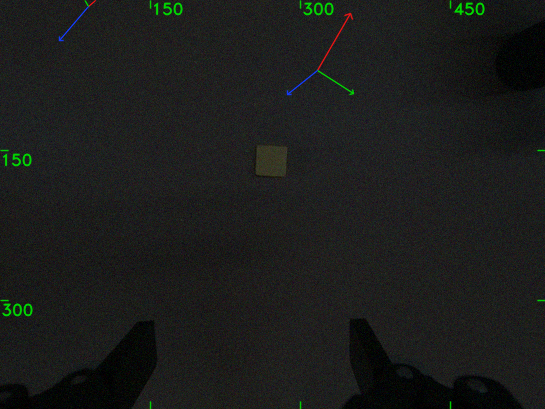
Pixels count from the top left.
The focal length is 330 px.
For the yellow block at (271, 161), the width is 5 centimetres.
